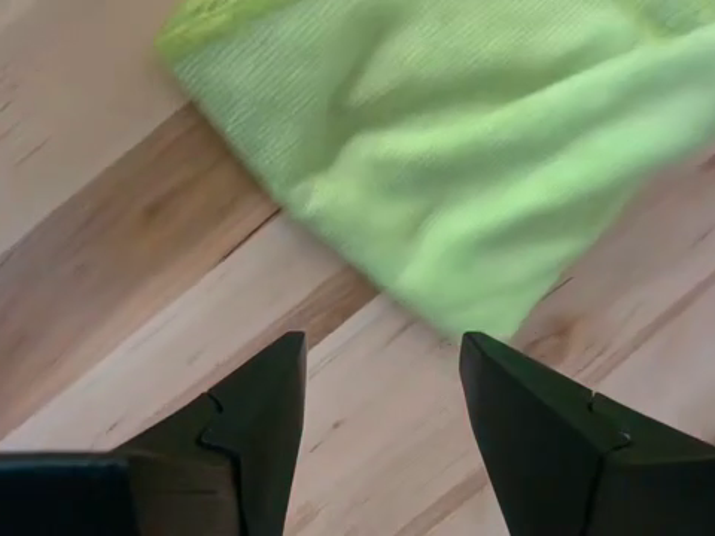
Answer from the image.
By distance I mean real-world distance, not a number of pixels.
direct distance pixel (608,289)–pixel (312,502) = 15cm
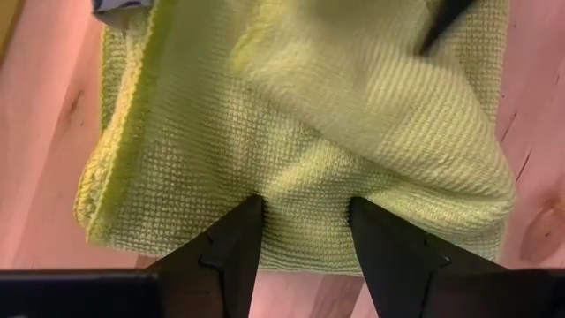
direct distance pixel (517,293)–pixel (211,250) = 6cm
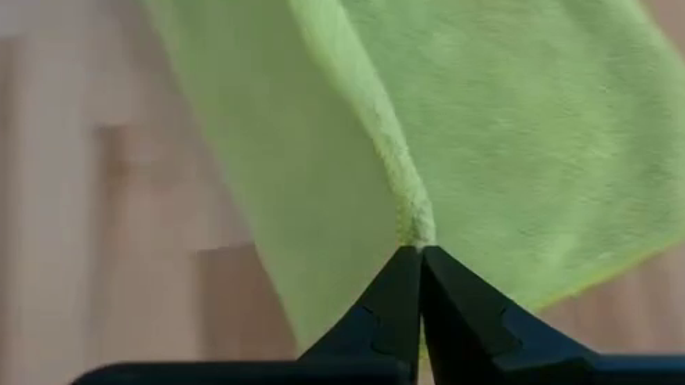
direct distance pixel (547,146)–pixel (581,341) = 7cm
